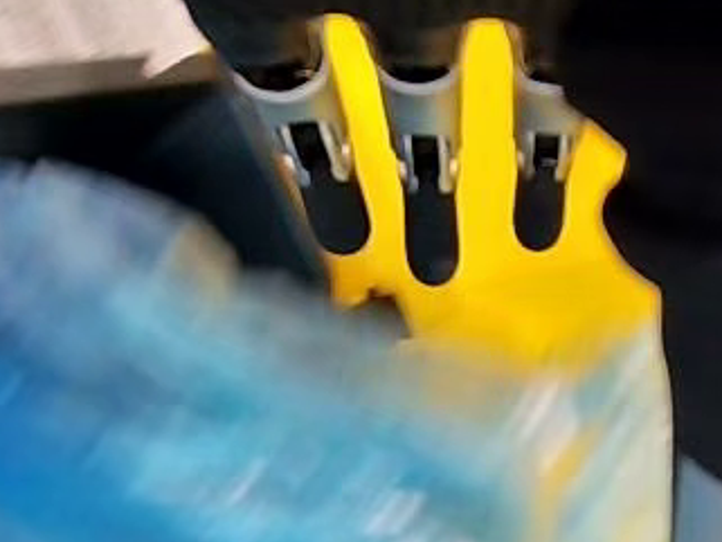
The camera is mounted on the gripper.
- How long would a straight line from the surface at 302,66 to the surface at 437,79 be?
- About 2.6 cm.
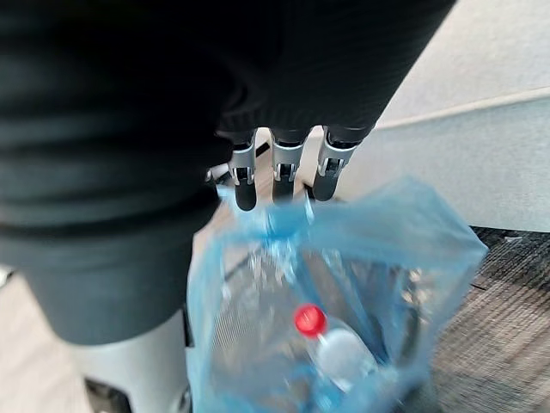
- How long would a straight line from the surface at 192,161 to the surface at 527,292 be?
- About 47.6 cm.
